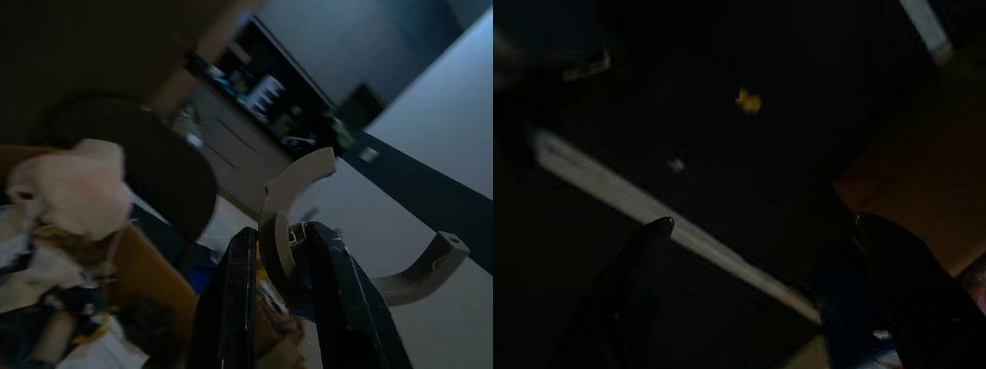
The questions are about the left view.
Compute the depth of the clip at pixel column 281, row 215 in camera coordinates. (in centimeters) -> That's 10.2 centimeters.
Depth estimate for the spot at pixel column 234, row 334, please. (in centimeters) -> Roughly 6.3 centimeters from the viewpoint.
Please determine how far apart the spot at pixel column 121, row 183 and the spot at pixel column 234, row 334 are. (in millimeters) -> I'd say 537 millimeters.
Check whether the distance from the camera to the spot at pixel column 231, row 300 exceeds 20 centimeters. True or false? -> false
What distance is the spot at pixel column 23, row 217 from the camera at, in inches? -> It's roughly 18.0 inches from the lens.
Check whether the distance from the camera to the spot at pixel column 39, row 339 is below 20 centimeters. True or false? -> false
